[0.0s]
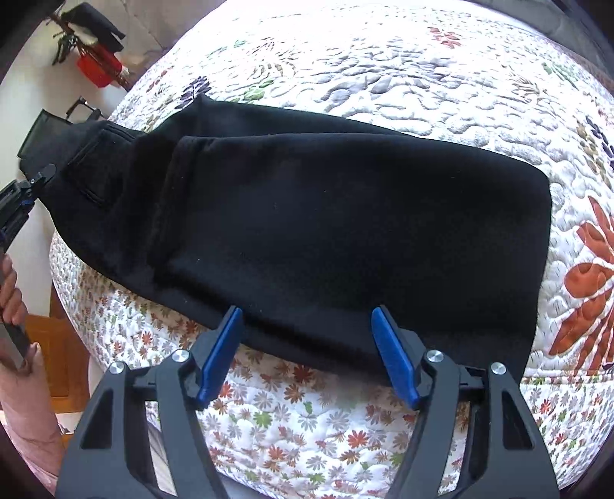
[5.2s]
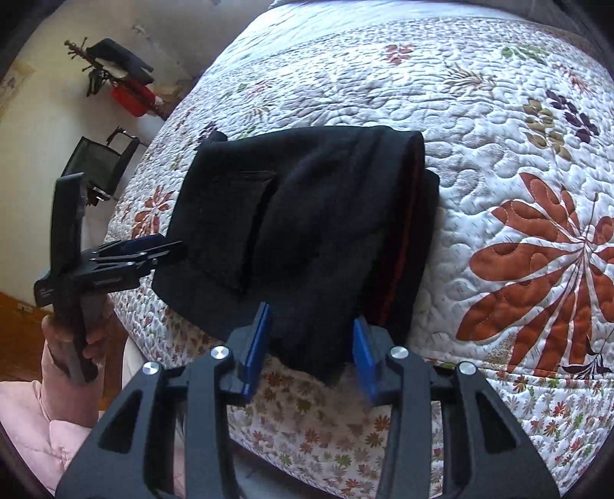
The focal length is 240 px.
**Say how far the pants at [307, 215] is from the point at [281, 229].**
2.1 cm

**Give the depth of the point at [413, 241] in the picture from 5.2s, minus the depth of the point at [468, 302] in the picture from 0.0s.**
4.2 cm

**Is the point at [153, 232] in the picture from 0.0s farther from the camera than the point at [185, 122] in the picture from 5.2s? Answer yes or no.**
no

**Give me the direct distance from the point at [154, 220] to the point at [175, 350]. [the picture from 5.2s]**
26.1 cm

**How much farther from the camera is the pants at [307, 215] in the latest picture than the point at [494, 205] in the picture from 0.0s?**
5.6 cm

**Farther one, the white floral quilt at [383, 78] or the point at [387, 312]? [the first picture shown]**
the white floral quilt at [383, 78]

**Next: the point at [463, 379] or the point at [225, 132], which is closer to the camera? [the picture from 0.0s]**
the point at [463, 379]

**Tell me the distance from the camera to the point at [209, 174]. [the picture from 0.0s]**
16.0 cm

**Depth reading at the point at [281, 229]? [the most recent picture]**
16.2 cm

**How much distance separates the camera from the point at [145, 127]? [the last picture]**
157.0 cm

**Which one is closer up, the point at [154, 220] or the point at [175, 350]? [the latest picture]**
the point at [175, 350]

